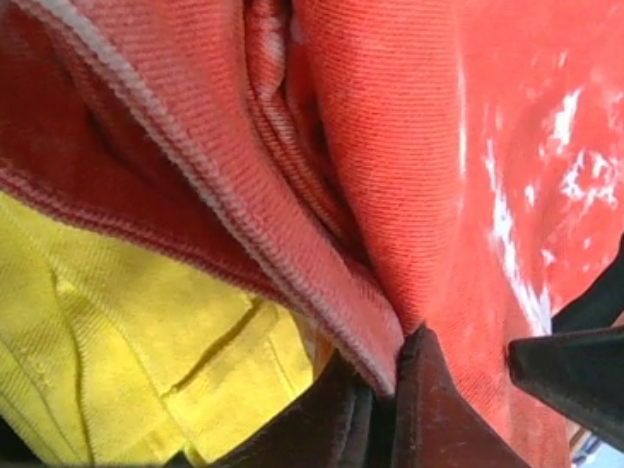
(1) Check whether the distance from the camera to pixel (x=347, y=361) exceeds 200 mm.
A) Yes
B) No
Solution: B) No
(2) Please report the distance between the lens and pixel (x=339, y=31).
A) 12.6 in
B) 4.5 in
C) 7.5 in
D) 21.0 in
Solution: B) 4.5 in
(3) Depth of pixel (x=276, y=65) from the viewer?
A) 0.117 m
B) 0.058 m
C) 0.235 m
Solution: A) 0.117 m
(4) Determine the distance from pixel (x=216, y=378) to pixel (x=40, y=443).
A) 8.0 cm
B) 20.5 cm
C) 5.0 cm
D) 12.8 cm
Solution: C) 5.0 cm
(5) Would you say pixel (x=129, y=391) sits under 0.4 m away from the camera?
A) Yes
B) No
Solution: A) Yes
